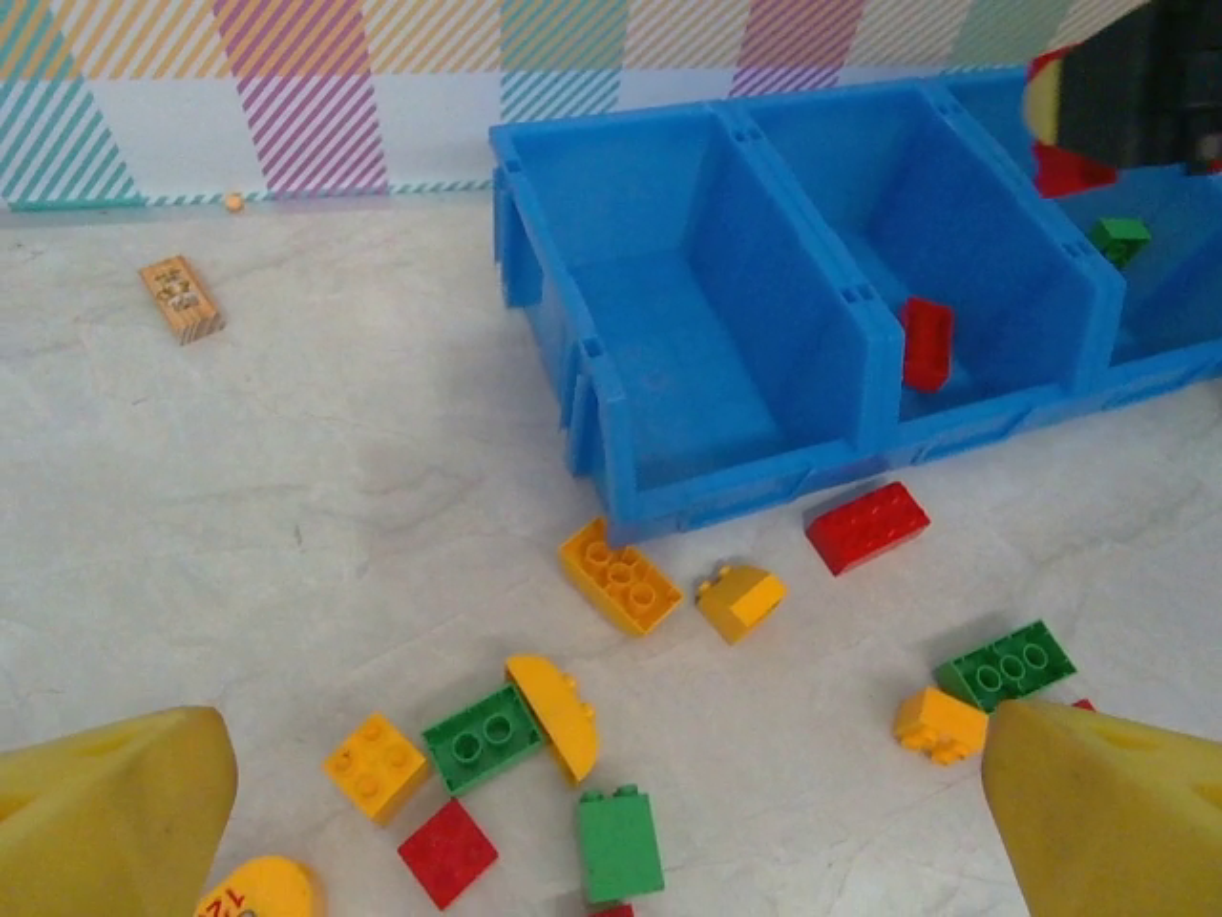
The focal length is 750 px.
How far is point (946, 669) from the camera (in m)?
0.39
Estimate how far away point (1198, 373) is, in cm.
48.6
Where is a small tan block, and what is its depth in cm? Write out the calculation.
Pixel: (182, 298)
Edge pixels: (160, 310), (203, 286)
Size in pixels = √((203 − 160)² + (310 − 286)²) = 49 px
Actual size ≈ 2.9 cm
Depth = focal length × actual size / size in pixels = 750 × 2.9 / 49 = 44.4 cm
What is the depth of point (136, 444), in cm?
42.4
